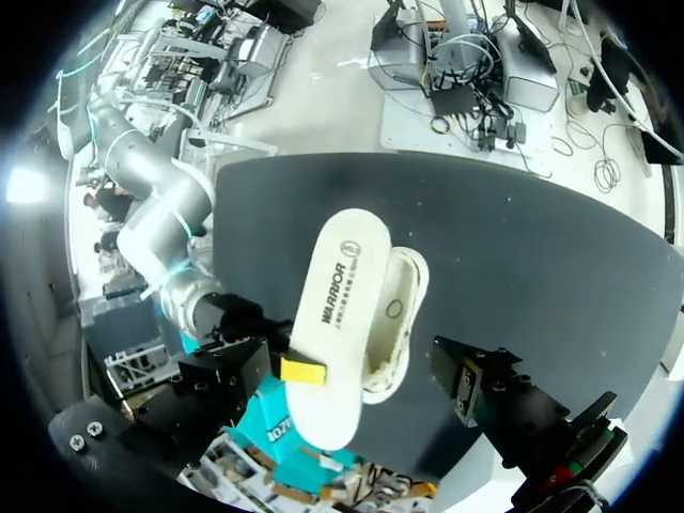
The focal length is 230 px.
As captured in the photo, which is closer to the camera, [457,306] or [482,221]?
[482,221]

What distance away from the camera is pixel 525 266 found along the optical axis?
0.23 meters

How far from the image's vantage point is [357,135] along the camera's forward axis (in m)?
1.06

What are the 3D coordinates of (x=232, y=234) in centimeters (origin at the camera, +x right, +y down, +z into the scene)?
(-29.5, -7.3, 51.9)

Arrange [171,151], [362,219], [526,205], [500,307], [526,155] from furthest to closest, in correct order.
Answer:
1. [171,151]
2. [526,155]
3. [500,307]
4. [526,205]
5. [362,219]

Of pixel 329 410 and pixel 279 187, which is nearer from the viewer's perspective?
pixel 329 410

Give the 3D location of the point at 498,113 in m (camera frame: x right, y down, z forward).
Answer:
(0.620, -0.618, 0.623)

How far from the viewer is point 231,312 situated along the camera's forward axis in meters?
0.21

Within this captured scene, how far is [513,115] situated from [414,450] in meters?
1.18

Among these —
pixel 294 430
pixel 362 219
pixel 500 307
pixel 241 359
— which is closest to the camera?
pixel 241 359

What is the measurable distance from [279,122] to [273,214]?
1.30m

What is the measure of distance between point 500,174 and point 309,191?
304 mm

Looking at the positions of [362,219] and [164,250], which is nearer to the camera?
[362,219]

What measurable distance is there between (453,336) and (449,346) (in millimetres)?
237

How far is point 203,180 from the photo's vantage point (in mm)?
265

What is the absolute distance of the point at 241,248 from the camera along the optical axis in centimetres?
50.6

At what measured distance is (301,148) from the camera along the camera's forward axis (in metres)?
1.25

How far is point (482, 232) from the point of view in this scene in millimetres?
252

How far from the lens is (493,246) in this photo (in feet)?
0.81

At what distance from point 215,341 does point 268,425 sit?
0.882 feet

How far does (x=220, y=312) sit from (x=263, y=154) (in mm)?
1482

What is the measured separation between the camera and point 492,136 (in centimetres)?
64.9

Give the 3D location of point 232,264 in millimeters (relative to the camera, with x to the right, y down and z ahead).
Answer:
(-304, 3, 537)
